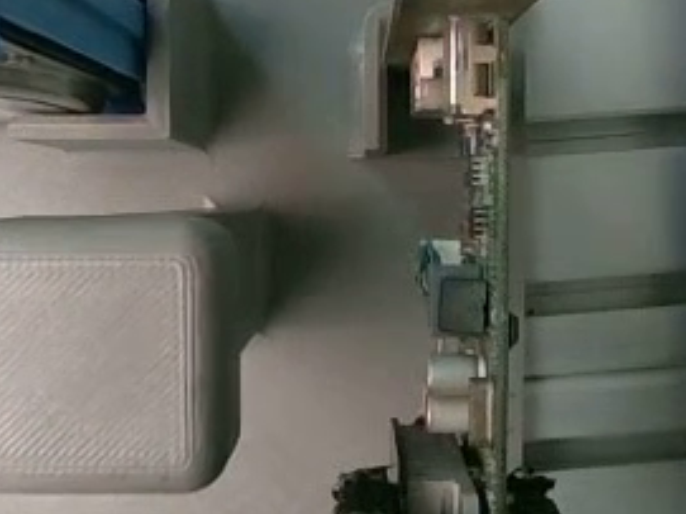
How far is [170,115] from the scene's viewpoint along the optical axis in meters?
0.205

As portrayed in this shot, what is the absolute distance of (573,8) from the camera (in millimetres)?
243

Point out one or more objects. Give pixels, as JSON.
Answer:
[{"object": "gpu", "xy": [484, 191]}]

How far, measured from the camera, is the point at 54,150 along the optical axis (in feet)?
0.803

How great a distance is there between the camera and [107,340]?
10.4 centimetres

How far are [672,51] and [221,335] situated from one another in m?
0.175

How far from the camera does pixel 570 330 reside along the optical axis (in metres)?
0.249

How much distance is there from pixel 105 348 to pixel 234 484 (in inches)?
5.97

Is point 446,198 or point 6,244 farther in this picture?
point 446,198

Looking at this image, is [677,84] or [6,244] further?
[677,84]

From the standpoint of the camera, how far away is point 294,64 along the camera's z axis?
242 mm

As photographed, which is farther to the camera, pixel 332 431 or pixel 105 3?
pixel 332 431

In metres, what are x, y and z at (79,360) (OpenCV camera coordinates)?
(-0.027, 0.011, 0.104)

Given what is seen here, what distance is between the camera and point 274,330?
0.806ft

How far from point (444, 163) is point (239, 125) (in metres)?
0.051

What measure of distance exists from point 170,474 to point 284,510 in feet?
0.486

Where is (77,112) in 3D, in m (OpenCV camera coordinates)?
(-0.054, -0.029, 0.205)

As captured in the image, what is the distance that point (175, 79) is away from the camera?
0.207 meters
